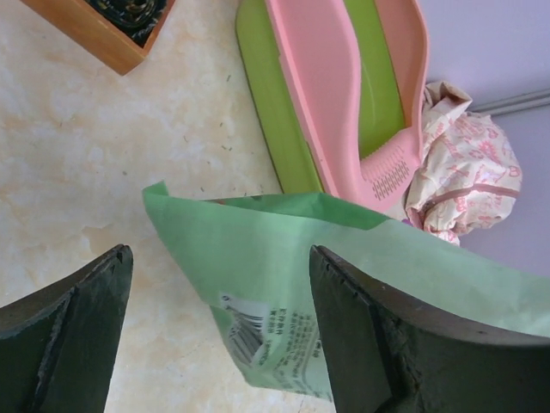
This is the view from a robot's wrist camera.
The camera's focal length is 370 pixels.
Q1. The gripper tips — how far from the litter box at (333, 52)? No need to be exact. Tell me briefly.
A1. Distance is 321 millimeters.

